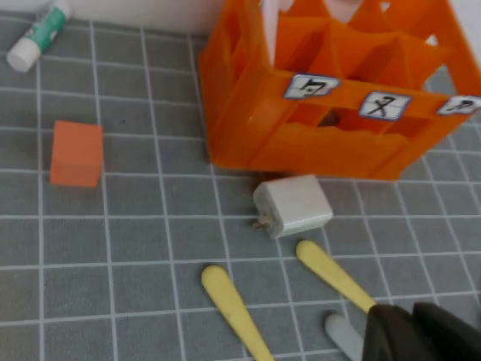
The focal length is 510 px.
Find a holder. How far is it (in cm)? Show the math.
Position in the image: (319, 137)
Edges: (339, 21), (339, 177)
Size in the image = 177 - 21 = 156 px
Actual size ~ 14.6 cm
Depth = focal length * actual size / size in the image = 510 * 14.6 / 156 = 47.7 cm
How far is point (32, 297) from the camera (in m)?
0.363
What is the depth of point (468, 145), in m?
0.598
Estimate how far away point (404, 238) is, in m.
0.500
